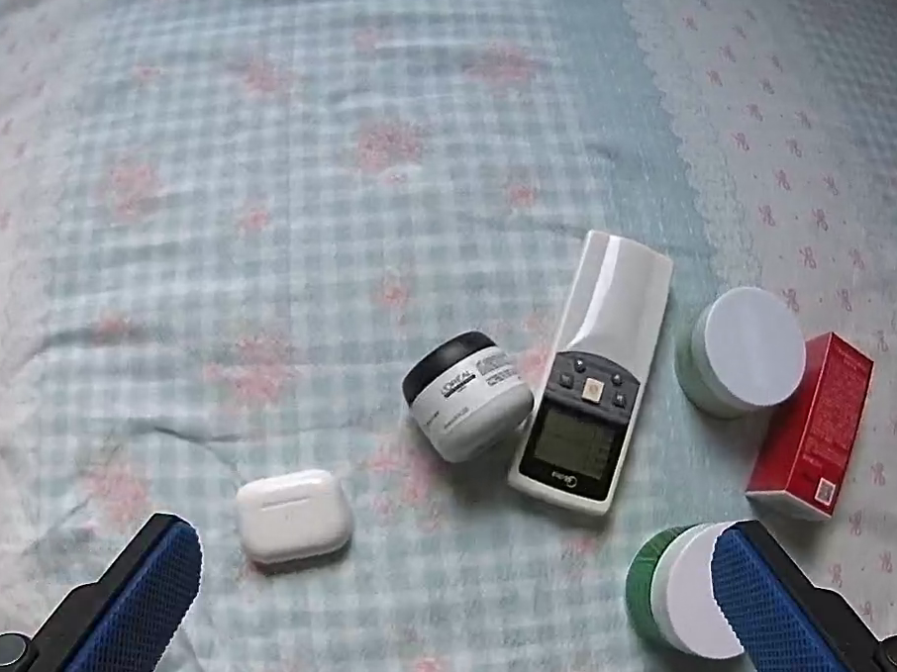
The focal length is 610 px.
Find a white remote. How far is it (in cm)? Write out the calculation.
Pixel: (570, 455)
Edges: (550, 359), (646, 389)
Size in the image = √((646 − 550)² + (389 − 359)²) = 101 px
Real size ≈ 5.6 cm
Distance = focal length × real size ÷ size in the image = 610 × 5.6 ÷ 101 = 33.8 cm
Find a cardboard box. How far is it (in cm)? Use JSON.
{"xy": [807, 446], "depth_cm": 29.8}
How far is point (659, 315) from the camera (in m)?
0.334
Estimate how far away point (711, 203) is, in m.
0.377
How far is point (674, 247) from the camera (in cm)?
36.6
